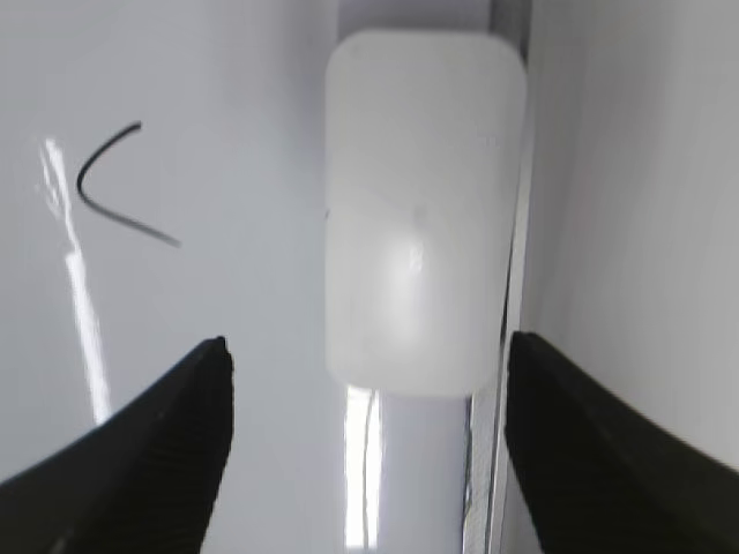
Query: camera to pixel <318, 335> distance pls
Result: ~23.7 cm
Query: From where this photo was taken, how far away is pixel <144, 308>?
Result: ~23.9 cm
Query: I want to know how far pixel <654, 403> is from the camera.
Result: ~24.2 cm
